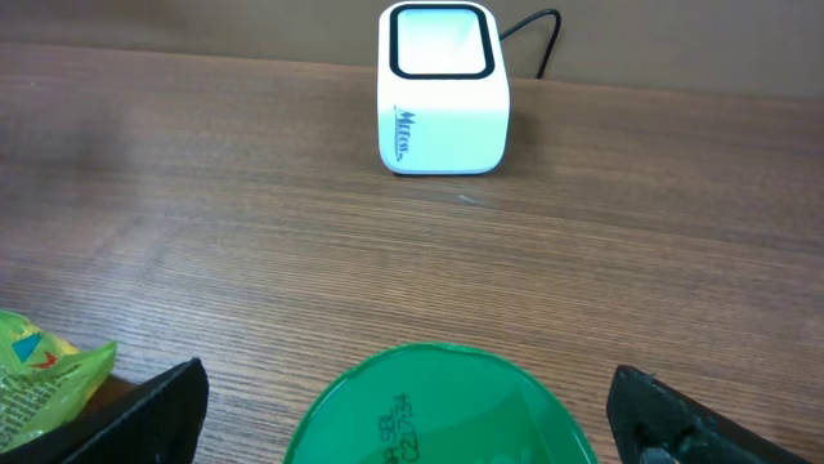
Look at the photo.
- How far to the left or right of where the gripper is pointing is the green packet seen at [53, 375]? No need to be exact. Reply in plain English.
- Looks like 6 inches to the left.
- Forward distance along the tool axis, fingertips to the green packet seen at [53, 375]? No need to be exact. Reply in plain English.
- 2 inches forward.
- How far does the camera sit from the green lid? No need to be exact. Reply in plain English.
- That's 4 inches.
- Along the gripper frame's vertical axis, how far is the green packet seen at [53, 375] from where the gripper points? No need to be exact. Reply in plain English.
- Go 2 inches down.
